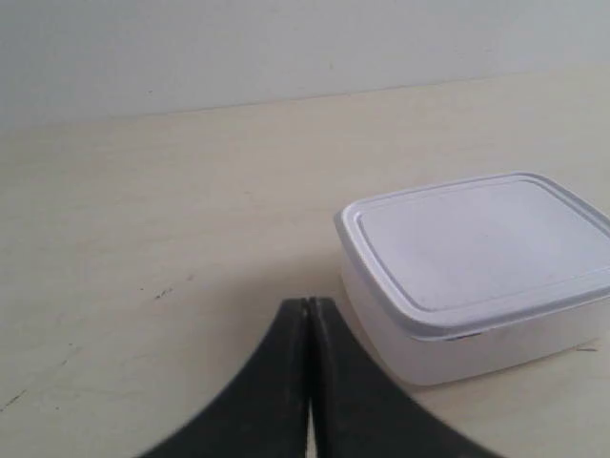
Locate the table and estimate the distance from the camera (m). (Use "NOT_FOUND" if it's out of view.)

(163,291), 0.374 m

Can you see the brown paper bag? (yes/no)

no

